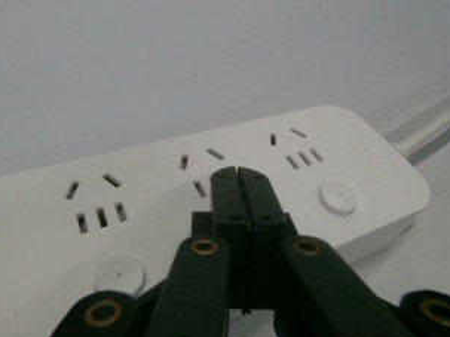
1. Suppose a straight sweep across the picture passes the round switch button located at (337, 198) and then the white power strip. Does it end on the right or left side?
left
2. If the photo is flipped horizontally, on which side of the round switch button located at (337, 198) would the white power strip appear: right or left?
right
